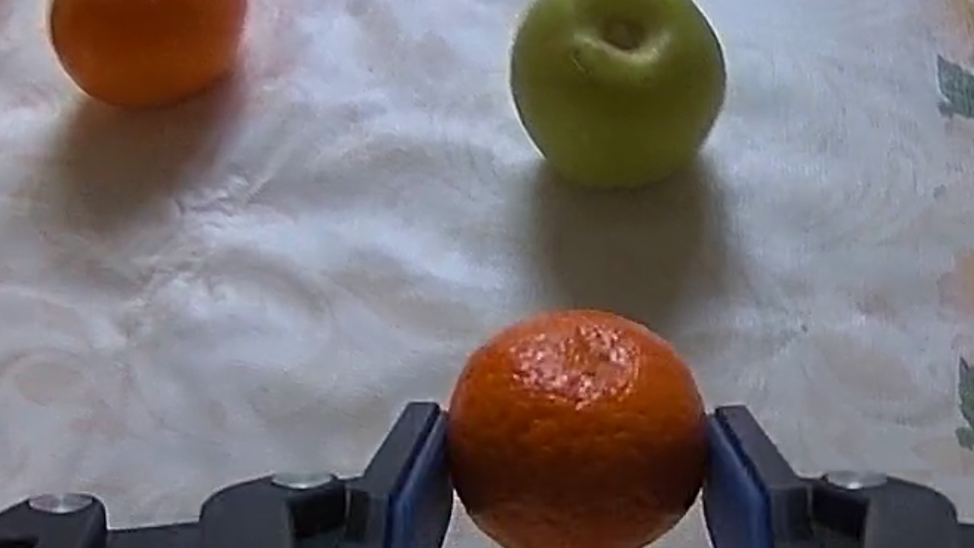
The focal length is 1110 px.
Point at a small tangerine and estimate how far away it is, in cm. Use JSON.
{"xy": [575, 438], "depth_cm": 12.4}
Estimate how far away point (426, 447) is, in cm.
12.4
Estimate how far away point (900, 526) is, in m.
0.088
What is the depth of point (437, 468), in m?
0.124
